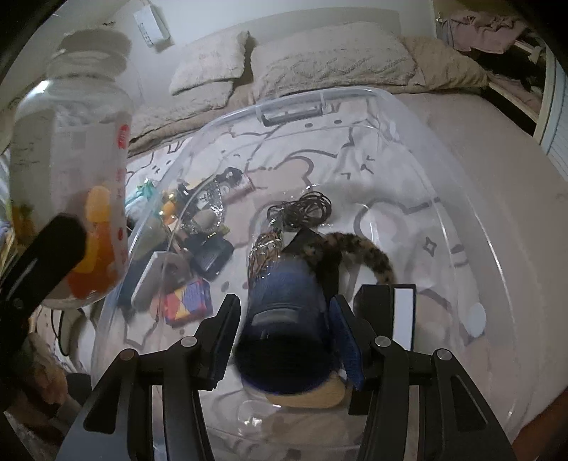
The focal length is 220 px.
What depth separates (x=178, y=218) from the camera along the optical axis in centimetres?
44.7

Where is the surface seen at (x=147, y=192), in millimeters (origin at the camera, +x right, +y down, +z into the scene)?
(-370, -139, 491)

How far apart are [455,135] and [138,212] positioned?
2.799 ft

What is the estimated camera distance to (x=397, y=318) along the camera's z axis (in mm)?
153

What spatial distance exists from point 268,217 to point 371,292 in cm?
27.1

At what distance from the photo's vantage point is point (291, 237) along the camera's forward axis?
34.8cm

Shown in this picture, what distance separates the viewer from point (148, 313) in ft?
1.152

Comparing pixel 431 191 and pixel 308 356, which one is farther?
pixel 431 191

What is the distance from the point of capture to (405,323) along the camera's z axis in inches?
5.89

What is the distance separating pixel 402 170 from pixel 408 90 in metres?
0.495

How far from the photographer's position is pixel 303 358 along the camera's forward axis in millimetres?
76

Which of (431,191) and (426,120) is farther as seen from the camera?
(426,120)

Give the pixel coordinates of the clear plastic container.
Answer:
[462,220]

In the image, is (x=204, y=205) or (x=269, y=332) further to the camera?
(x=204, y=205)

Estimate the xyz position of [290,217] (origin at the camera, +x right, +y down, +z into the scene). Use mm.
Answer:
(8, -43, 361)

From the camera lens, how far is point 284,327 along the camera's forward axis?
0.078 m

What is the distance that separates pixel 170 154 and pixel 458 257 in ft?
3.059

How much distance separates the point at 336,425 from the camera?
0.190 meters
